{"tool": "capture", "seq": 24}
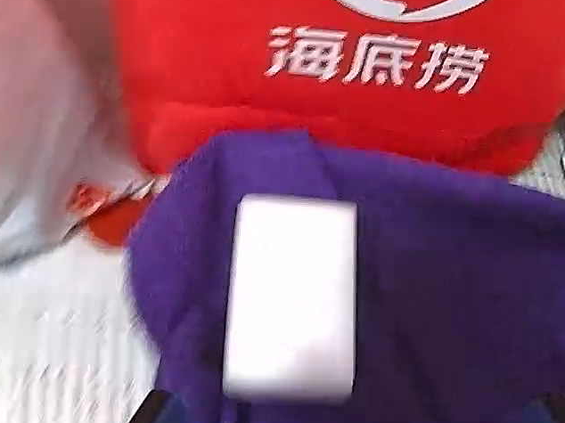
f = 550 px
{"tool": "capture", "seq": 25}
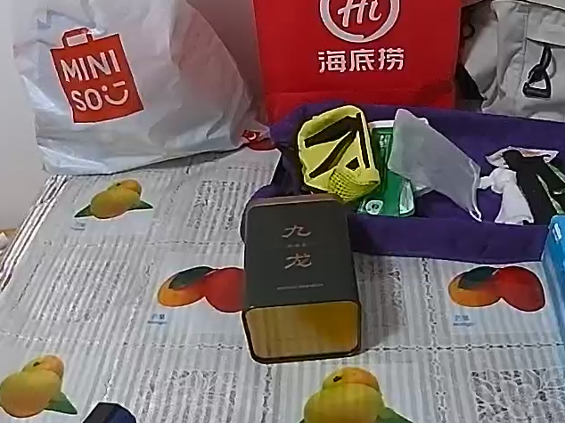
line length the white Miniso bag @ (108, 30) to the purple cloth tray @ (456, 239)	378mm.
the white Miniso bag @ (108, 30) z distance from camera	450mm.
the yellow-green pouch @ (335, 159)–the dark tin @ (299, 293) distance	185mm.
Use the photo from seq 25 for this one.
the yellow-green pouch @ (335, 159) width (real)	73mm.
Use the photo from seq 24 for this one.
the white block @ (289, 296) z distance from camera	216mm.
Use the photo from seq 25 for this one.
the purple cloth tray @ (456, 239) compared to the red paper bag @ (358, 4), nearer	The purple cloth tray.
